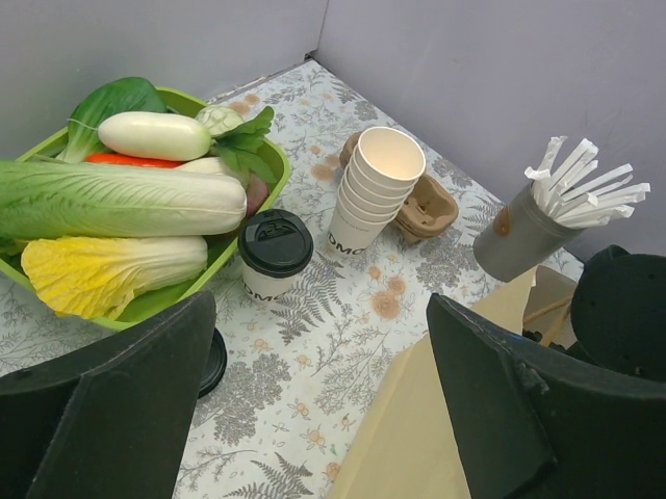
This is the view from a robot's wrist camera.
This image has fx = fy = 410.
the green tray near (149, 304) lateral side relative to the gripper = Left
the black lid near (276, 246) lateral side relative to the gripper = Left
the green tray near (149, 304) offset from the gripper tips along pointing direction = 19.6 centimetres
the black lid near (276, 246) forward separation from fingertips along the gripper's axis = 22.8 centimetres
